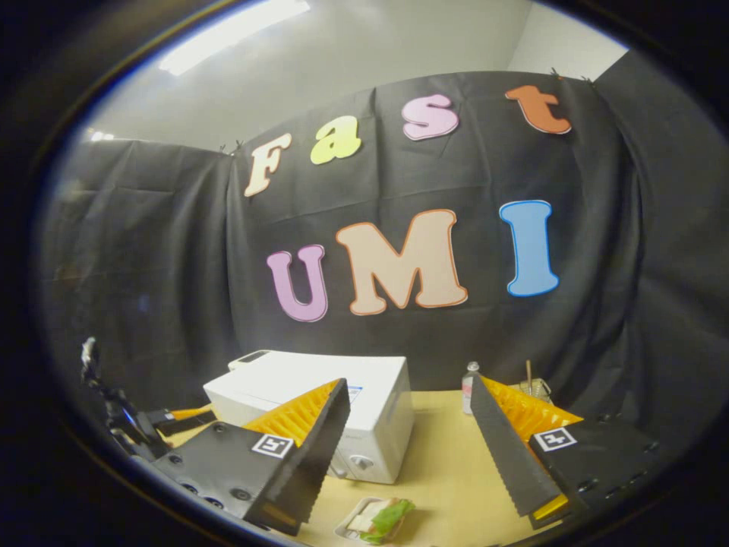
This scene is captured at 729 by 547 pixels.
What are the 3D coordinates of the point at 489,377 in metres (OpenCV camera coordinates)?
(0.377, 0.375, 0.619)

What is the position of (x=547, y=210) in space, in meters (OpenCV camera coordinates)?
(0.491, -0.204, 0.504)

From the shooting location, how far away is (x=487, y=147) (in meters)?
0.563

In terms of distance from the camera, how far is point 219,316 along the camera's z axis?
1.004 meters

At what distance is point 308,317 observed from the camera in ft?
2.833

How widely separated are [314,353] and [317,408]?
2.691 feet

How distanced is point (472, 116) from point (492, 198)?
0.348 metres

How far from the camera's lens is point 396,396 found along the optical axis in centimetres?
42.2

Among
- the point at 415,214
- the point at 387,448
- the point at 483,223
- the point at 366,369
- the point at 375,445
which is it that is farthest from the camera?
the point at 415,214

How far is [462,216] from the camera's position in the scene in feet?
2.002

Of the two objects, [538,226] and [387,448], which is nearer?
[387,448]

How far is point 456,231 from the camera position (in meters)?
0.620

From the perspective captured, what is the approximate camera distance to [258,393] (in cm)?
41.9

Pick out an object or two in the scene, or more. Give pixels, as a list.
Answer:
- food (377, 519)
- small bottle (468, 382)
- table (443, 479)

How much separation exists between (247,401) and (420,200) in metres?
0.720

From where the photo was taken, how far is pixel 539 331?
544 millimetres

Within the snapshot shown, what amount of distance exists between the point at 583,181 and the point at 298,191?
97.3 centimetres

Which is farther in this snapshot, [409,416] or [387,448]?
[409,416]
